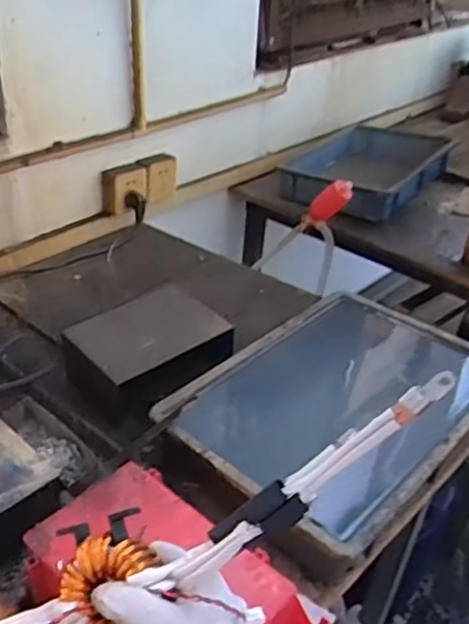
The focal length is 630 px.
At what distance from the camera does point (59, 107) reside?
1147 mm

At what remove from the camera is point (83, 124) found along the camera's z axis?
1.196 m

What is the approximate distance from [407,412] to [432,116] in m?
2.089

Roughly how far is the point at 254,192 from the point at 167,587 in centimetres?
129.5

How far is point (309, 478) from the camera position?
40.1cm

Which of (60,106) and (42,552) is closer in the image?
(42,552)

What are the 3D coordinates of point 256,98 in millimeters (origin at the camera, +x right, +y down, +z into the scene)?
(51, -529, 1611)

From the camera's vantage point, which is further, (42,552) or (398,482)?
(398,482)

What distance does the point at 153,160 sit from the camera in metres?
1.359

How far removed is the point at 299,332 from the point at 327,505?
308 millimetres

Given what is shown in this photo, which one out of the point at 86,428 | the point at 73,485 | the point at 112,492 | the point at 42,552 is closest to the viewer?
the point at 42,552

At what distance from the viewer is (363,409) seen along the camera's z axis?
3.128ft

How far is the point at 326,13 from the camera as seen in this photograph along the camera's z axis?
1.727 metres

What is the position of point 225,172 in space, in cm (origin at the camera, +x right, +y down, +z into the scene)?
(-2.7, -36.5, 168.4)

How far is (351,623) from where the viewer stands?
4.329 ft

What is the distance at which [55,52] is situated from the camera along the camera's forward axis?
1098 millimetres

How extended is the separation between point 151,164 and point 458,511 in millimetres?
1169

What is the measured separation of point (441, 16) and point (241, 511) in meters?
2.244

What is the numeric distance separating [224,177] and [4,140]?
2.266 feet

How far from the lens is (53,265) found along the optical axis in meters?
1.212

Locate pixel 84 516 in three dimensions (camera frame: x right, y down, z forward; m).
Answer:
(-0.138, 0.188, 0.563)

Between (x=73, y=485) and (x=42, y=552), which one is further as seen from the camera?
(x=73, y=485)

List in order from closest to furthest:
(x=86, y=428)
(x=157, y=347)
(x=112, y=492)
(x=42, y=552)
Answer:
(x=42, y=552) < (x=112, y=492) < (x=86, y=428) < (x=157, y=347)
